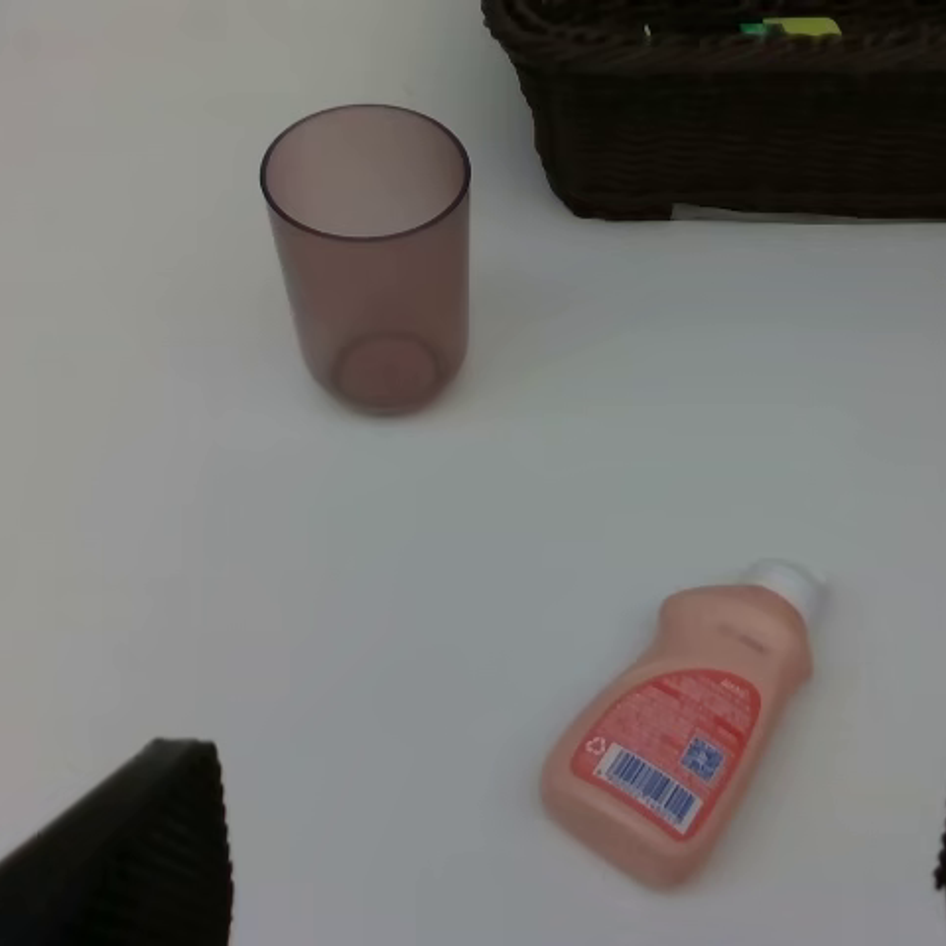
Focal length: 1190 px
Tell me the gap between the fingertips and the pink bottle at (686, 745).

24.4 cm.

